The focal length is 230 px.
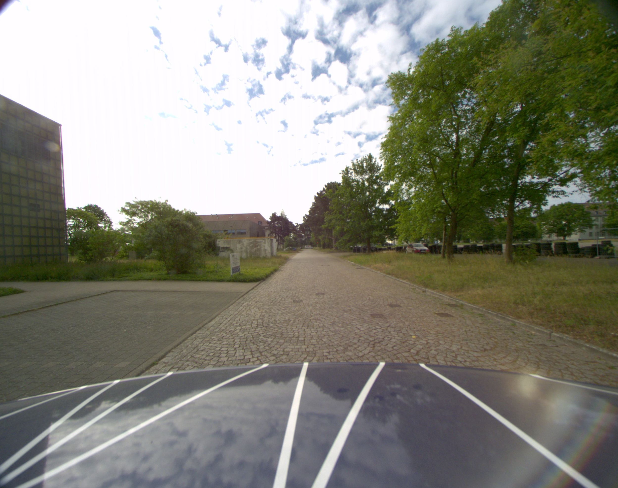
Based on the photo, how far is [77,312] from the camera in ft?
19.2

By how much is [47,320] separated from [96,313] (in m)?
0.86

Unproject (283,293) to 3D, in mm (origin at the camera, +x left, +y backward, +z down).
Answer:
(982, -8449, 1847)

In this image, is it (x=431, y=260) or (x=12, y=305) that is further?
(x=431, y=260)

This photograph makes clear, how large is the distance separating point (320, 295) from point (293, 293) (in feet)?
3.39

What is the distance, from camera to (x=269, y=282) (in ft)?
36.4

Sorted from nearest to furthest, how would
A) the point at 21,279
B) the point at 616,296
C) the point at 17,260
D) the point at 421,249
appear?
the point at 616,296 < the point at 21,279 < the point at 17,260 < the point at 421,249

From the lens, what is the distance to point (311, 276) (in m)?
13.2

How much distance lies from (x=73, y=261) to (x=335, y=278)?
17.9 m

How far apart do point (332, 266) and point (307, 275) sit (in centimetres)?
552

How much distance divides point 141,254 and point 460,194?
93.1 feet

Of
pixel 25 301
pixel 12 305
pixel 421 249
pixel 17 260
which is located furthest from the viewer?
pixel 421 249

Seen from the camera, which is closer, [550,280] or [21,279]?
[550,280]

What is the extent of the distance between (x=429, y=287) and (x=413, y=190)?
21.8 feet

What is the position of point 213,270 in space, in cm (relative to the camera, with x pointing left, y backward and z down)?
(596, -1397, 169)

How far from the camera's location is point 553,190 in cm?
1020

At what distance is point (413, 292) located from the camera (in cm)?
813

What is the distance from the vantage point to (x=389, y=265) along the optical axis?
14040 millimetres

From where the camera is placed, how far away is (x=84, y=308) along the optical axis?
6191 mm

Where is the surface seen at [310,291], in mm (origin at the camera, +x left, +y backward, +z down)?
(-55, -8624, 1838)

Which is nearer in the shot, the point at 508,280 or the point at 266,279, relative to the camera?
the point at 508,280

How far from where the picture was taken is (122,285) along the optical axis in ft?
31.8

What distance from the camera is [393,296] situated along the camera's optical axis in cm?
753
